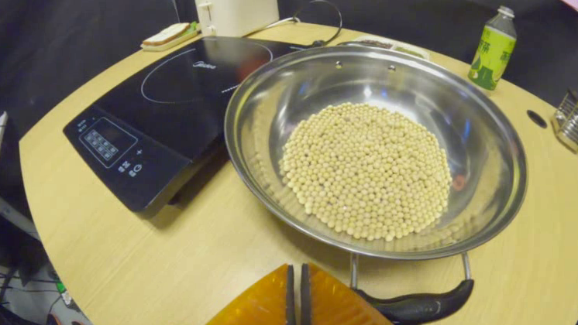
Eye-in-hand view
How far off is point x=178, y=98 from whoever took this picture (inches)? around 10.2 in
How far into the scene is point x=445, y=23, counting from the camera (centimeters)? around 47.1 cm
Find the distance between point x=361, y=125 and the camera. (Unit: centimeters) around 26.3 cm
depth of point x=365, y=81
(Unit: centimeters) around 28.2 cm
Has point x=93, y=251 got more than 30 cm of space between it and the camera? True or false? false
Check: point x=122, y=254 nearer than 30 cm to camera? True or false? true
